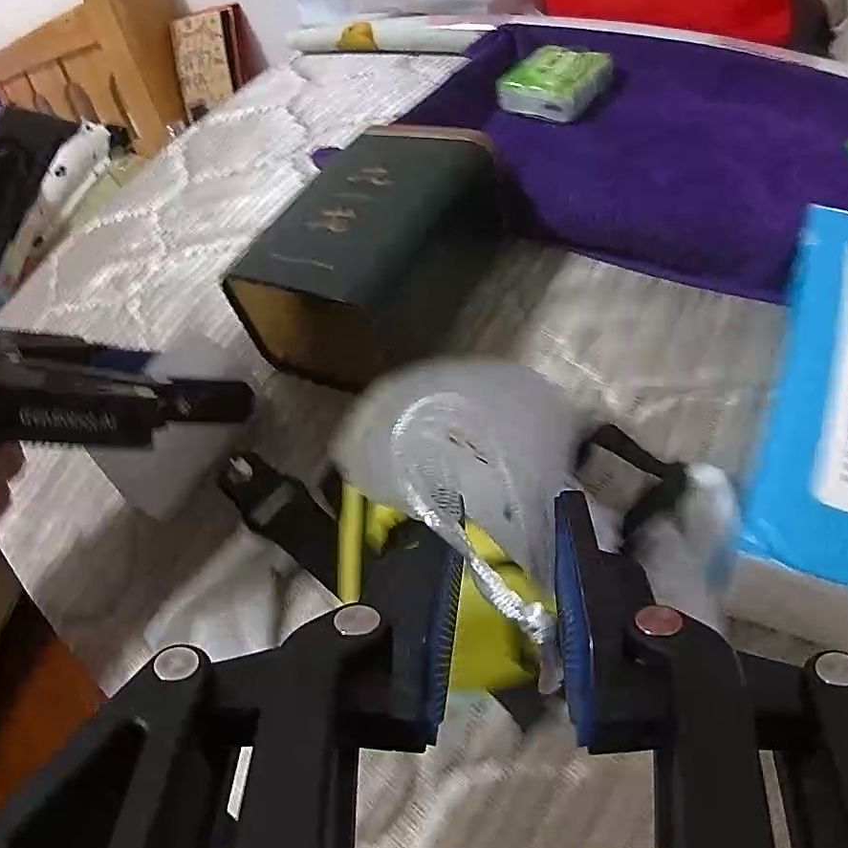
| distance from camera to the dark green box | 20.7 cm. |
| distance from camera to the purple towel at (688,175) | 31.9 cm. |
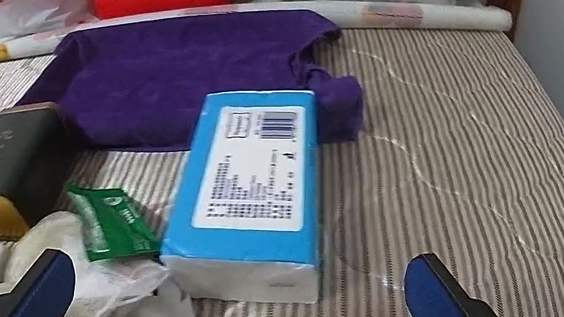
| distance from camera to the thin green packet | 26.4 cm. |
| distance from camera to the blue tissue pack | 22.0 cm. |
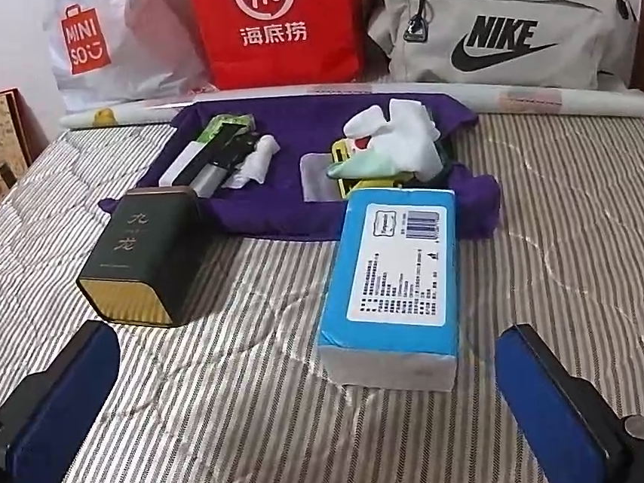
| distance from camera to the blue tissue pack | 28.7 cm. |
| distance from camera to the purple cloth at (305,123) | 58.3 cm. |
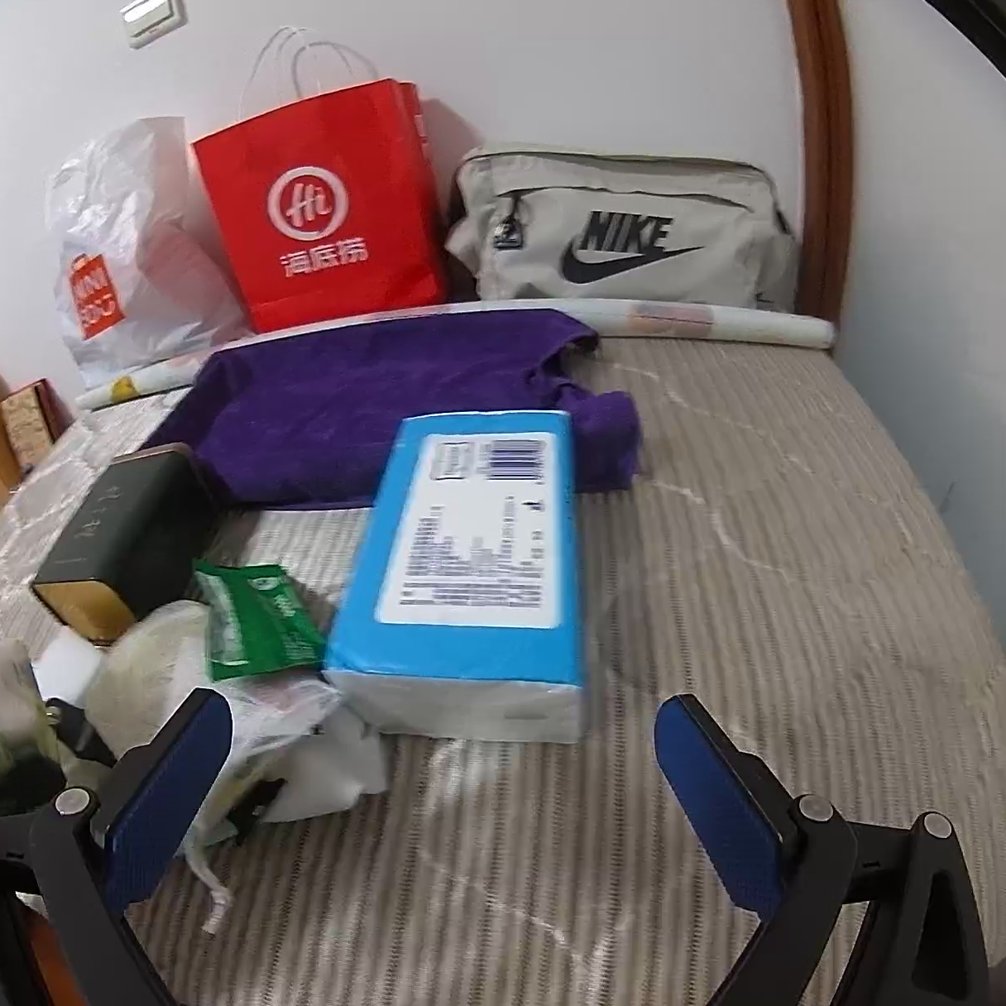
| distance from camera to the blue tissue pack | 17.2 cm. |
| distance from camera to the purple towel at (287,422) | 39.9 cm. |
